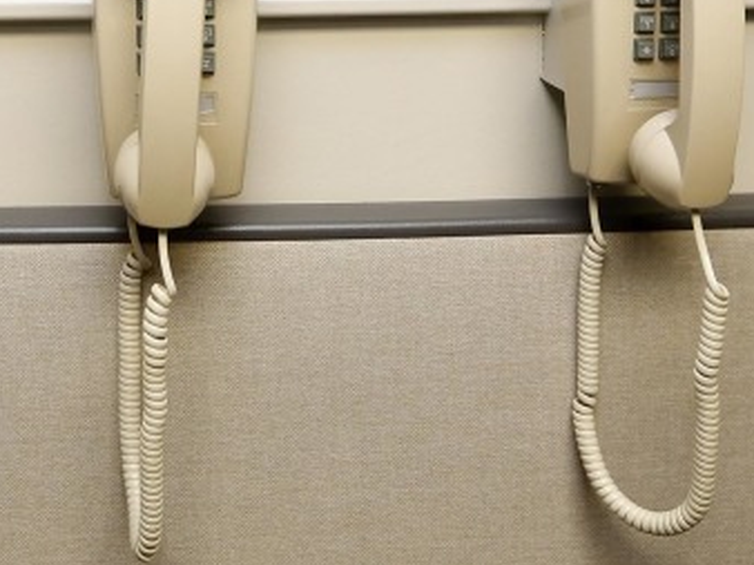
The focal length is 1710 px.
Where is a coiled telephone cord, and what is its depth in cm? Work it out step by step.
Position in the image: (703, 389)
Endpoints: (592, 193), (663, 532)
Size in pixels = √((663 − 592)² + (532 − 193)²) = 346 px
Physical size ≈ 23.1 cm
Depth = focal length × physical size / size in pixels = 1710 × 23.1 / 346 = 114.2 cm
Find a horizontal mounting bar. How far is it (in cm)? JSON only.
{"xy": [329, 7], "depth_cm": 117.4}
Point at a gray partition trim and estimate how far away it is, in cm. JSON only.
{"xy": [293, 217], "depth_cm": 115.8}
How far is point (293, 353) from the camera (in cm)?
115.6
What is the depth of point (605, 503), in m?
1.160
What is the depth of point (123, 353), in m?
1.121
